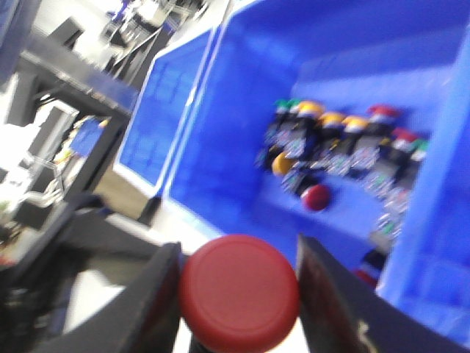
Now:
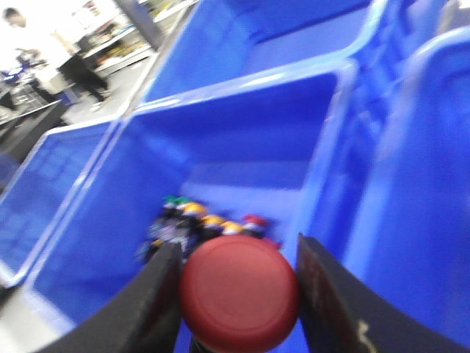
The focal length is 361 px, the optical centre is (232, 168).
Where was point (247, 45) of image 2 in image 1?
out of view
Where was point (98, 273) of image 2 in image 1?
[222, 181]
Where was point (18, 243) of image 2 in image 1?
[152, 162]
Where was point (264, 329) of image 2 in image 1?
moved
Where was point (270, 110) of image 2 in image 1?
out of view
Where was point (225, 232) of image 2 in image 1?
[346, 130]
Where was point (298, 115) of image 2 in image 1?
out of view
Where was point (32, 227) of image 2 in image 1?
[160, 147]
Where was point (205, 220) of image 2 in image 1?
[322, 120]
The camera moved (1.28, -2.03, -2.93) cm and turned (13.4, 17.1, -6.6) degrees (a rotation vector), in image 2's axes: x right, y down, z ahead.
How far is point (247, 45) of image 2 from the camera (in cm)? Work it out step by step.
Same point in image 1: out of view, so can't triangulate
Depth by eye ≈ 81.8 cm
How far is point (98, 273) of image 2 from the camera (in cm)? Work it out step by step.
Same point in image 1: (222, 181)
Lens distortion: small
Without the rotation = (222, 181) rotated by (-13.4, -17.1, 6.6) degrees = (100, 264)
Disparity in y = 264 - 273 = -9 px, too small to triangulate
Depth by eye ≈ 58.0 cm
